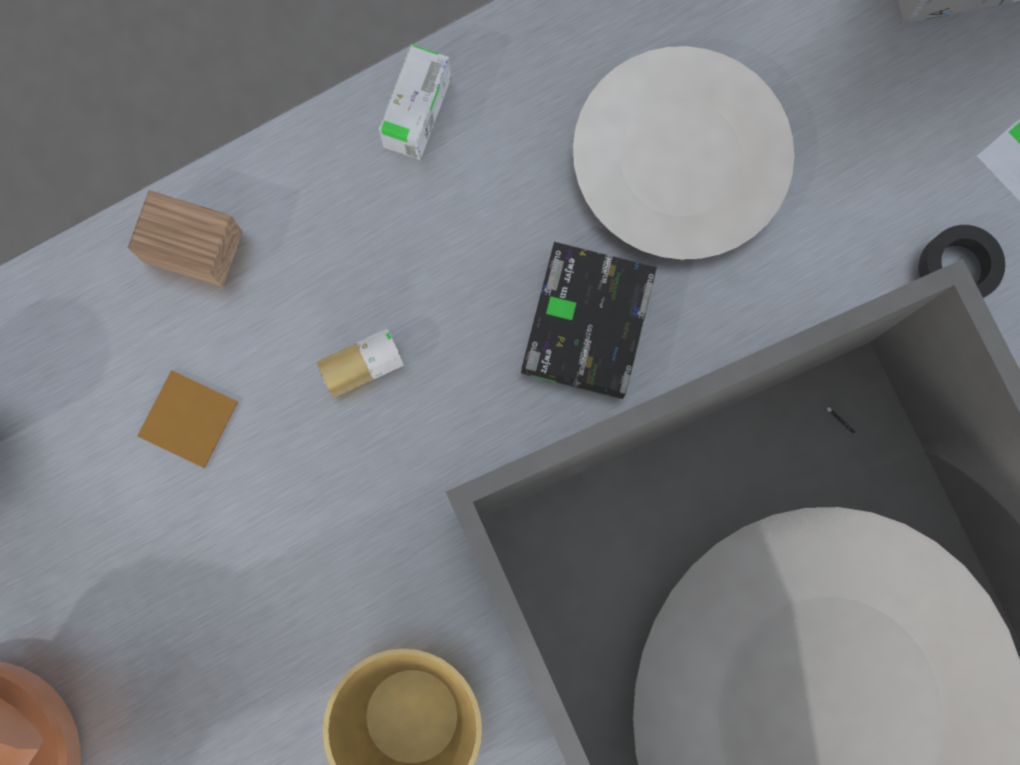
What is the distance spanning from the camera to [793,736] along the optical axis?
781 mm

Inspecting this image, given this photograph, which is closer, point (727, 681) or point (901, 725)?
point (901, 725)

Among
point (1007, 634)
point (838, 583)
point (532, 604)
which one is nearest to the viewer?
point (1007, 634)

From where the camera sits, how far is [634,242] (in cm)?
88.4

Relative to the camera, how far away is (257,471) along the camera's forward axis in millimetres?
875

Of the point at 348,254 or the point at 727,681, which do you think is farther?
the point at 348,254

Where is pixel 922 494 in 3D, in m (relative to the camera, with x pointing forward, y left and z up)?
(0.873, -0.264, -0.072)

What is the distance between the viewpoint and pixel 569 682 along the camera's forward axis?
2.799ft

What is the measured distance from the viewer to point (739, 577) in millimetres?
818

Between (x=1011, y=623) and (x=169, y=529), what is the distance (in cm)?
53.4

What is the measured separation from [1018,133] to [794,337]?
12.10 inches

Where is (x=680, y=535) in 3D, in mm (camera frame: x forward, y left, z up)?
(868, -108, -97)

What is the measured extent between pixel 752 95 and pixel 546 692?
43.0 cm

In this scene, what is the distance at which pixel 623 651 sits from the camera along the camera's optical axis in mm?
856

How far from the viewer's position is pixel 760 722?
0.795 meters

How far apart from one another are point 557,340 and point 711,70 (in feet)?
0.694

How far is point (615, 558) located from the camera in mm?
865
